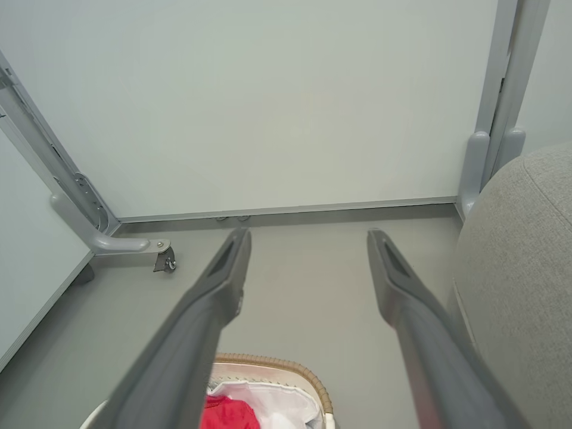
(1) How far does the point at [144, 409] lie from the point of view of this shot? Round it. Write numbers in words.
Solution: five centimetres
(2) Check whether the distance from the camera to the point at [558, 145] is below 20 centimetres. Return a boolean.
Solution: false
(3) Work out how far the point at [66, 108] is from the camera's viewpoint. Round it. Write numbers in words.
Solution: sixty-six centimetres
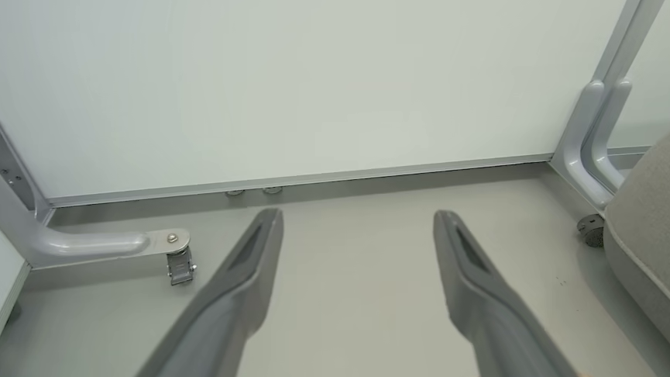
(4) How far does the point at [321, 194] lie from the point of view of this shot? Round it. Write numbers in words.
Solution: seventy-five centimetres
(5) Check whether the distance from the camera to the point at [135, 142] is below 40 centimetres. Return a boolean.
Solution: false
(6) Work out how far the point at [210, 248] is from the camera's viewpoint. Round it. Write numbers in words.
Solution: sixty-four centimetres
